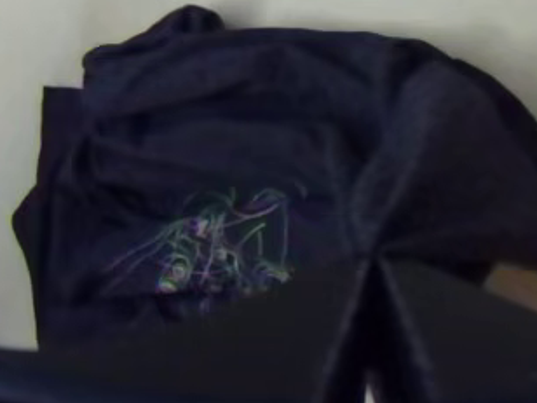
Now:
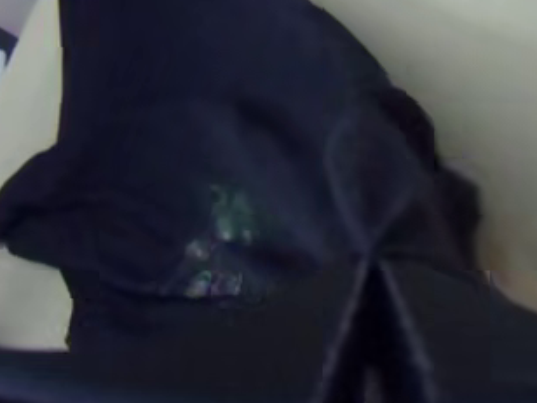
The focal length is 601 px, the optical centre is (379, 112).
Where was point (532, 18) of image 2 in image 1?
out of view
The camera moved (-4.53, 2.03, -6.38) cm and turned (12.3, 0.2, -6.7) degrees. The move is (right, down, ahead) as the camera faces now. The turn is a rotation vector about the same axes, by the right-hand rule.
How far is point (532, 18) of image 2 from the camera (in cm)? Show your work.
Match in image 1: out of view, so can't triangulate
Estimated depth ~ 43.4 cm
